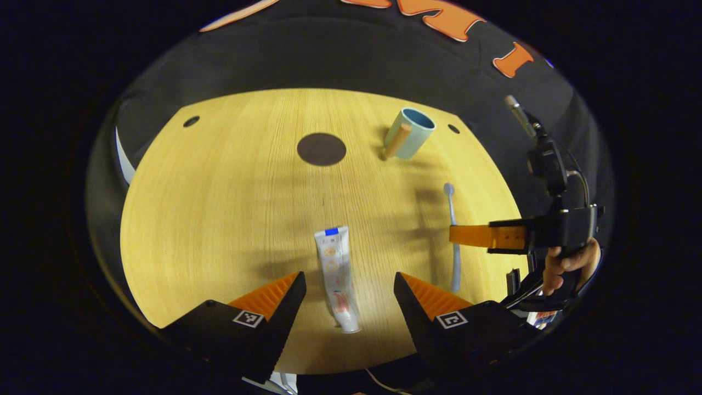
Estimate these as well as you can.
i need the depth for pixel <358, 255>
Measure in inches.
Depth: 9.0 in.
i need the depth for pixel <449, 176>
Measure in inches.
Depth: 13.8 in.
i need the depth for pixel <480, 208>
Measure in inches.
Depth: 13.0 in.
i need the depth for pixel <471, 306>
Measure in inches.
Depth: 2.6 in.
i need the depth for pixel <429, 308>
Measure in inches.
Depth: 3.1 in.
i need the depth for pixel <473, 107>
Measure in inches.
Depth: 19.8 in.
